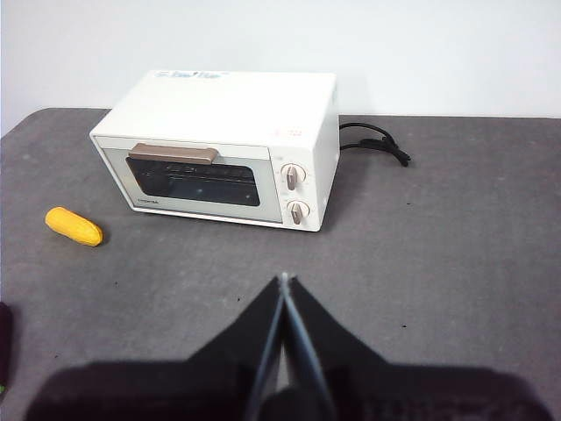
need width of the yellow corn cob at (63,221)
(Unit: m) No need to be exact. 0.04 m
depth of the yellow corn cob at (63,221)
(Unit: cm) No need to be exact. 72 cm
